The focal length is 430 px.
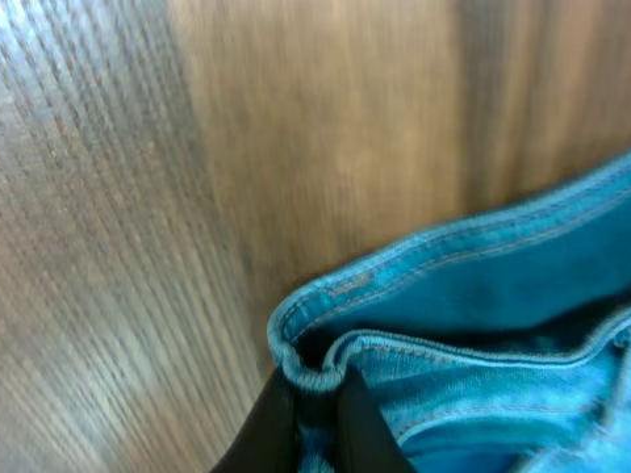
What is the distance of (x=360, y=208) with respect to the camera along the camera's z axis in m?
0.104

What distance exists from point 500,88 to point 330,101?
1.52 inches

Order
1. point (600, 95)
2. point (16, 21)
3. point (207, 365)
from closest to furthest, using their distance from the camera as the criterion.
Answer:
1. point (16, 21)
2. point (600, 95)
3. point (207, 365)

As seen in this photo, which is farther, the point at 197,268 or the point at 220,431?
the point at 220,431

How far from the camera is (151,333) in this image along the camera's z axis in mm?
113

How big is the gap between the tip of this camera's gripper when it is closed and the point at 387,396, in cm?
3.6

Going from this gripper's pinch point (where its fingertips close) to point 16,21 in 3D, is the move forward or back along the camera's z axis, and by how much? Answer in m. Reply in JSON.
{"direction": "back", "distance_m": 0.019}

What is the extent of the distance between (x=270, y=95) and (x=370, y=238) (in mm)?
43

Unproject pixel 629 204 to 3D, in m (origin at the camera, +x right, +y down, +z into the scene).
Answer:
(0.087, -0.009, 0.116)

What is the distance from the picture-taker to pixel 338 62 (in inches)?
3.45

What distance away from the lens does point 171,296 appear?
0.108 metres

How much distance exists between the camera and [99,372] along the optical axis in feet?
0.383

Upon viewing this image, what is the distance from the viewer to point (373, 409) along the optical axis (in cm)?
7.2

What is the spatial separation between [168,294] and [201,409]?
43 mm

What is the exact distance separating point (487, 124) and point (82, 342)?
0.115 meters

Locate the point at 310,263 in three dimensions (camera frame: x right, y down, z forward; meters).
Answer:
(-0.001, 0.007, 0.109)

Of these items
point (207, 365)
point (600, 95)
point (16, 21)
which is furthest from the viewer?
point (207, 365)

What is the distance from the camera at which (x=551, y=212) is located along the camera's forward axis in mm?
113

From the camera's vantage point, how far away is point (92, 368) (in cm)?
11.6

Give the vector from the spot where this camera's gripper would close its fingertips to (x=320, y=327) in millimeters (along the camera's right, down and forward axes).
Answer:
(1, -10, 16)

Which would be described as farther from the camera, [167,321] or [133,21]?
[167,321]

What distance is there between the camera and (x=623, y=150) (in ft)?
0.351

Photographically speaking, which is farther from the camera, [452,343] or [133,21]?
[452,343]

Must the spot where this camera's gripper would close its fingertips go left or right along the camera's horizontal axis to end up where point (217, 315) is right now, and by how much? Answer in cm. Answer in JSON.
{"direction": "left", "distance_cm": 2.6}

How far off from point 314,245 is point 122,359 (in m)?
0.061

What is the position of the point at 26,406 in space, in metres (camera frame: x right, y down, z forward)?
(-0.081, 0.048, 0.119)

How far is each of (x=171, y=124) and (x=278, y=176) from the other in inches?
0.98
